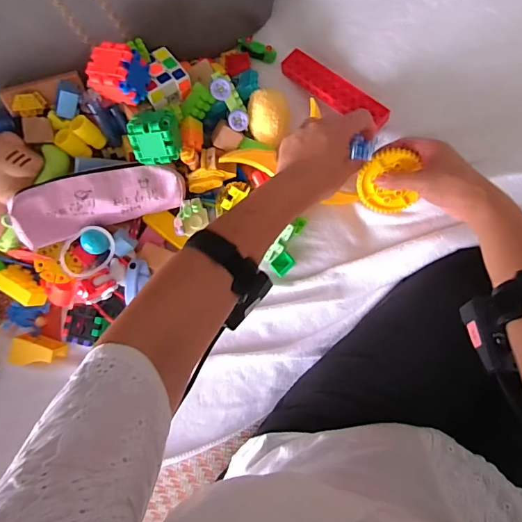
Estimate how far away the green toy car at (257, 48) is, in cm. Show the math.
Edges: (238, 42), (276, 58)
True size ≈ 5.6 cm
Size in the image = √((276 − 238)² + (58 − 42)²) = 41 px
Focal length ≈ 420 px
Distance = focal length × true size / size in the image = 420 × 5.6 / 41 = 57.4 cm
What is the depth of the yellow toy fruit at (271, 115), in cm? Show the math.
Edges: (272, 88), (273, 149)
True size ≈ 7.8 cm
Size in the image = √((273 − 272)² + (149 − 88)²) = 61 px
Distance = focal length × true size / size in the image = 420 × 7.8 / 61 = 53.7 cm
